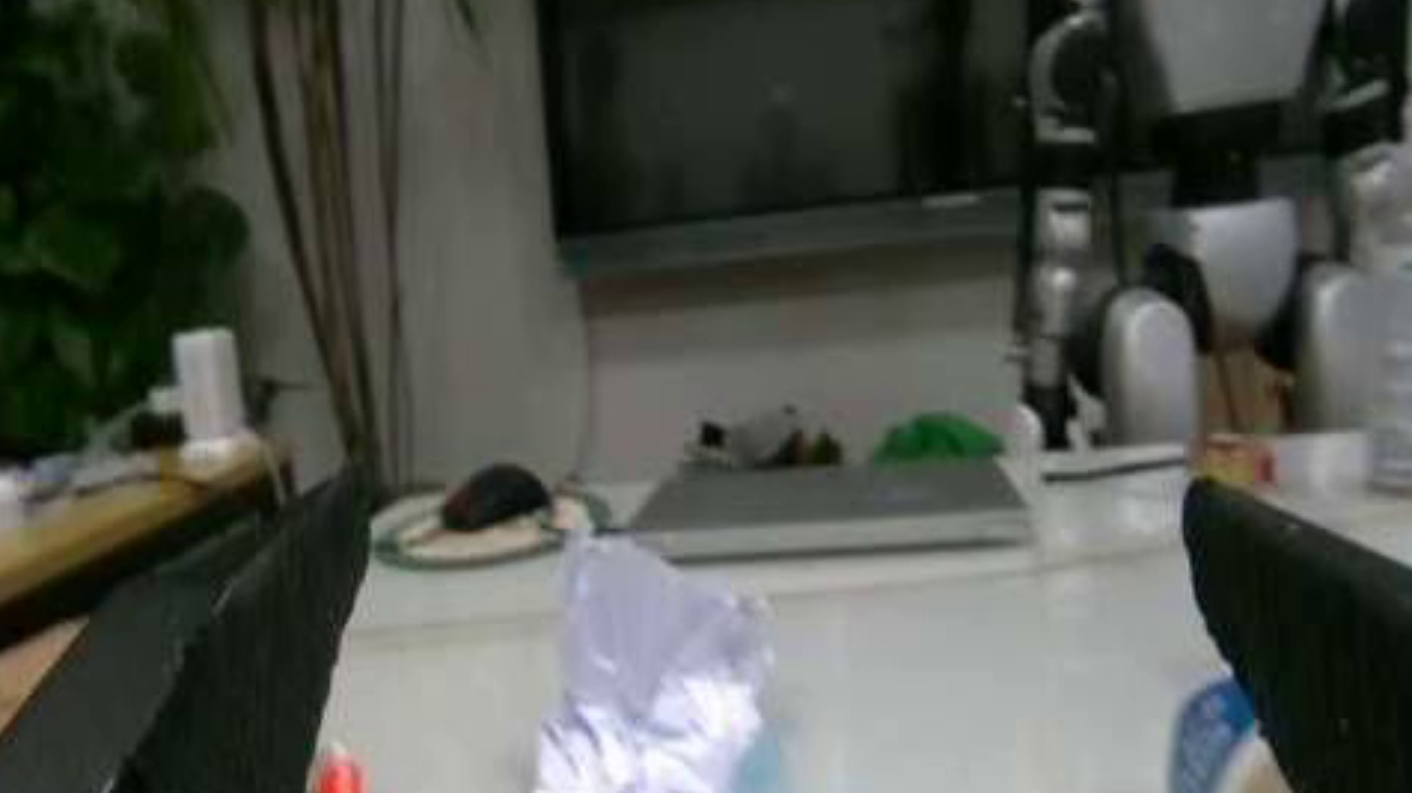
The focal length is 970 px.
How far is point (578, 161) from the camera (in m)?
2.442
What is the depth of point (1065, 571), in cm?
63.0
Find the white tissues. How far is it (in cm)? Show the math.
Position in the image: (655, 720)
Endpoints: (560, 693), (760, 723)
Size in pixels = √((760 − 560)² + (723 − 693)²) = 202 px
Physical size ≈ 9.6 cm
Depth = focal length × physical size ÷ size in pixels = 970 × 9.6 ÷ 202 = 46.1 cm
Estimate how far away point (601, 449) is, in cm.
265.3
